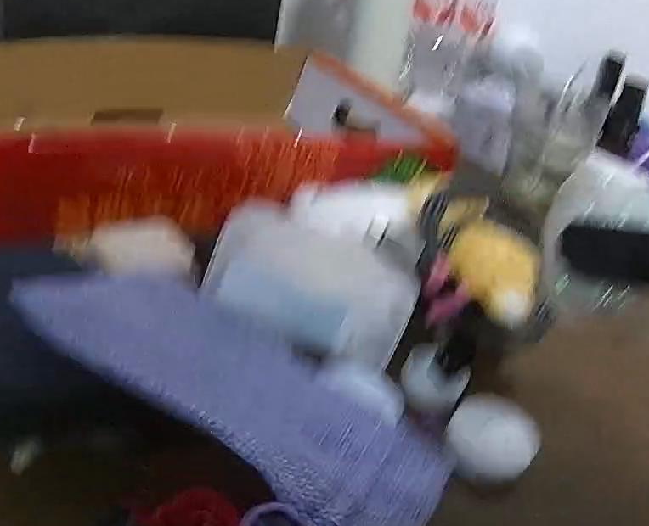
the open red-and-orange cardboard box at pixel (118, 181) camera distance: 30cm
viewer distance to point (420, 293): 28cm
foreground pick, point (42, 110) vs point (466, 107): point (42, 110)
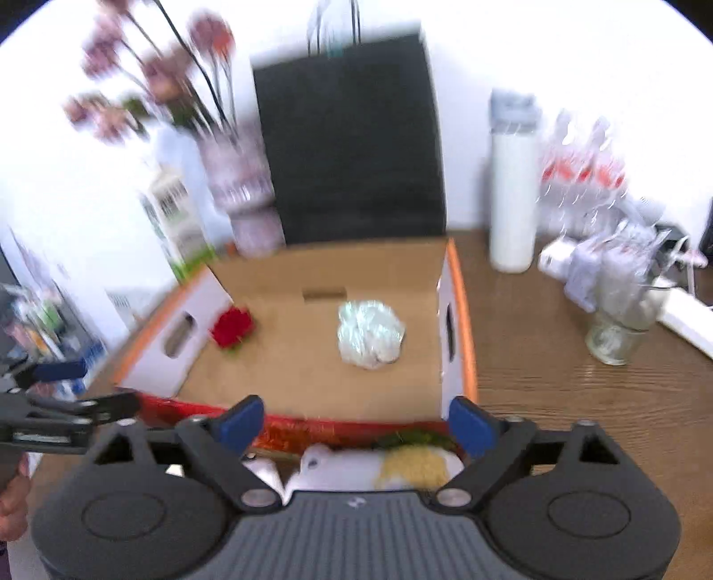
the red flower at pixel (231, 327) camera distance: 38cm
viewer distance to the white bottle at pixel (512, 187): 35cm
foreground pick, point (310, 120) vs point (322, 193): point (310, 120)
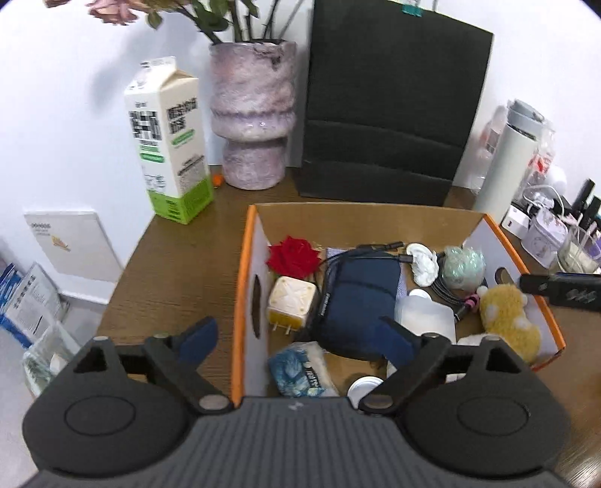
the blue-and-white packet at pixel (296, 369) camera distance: 22cm
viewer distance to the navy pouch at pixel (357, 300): 26cm
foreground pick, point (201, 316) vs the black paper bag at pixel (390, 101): point (201, 316)
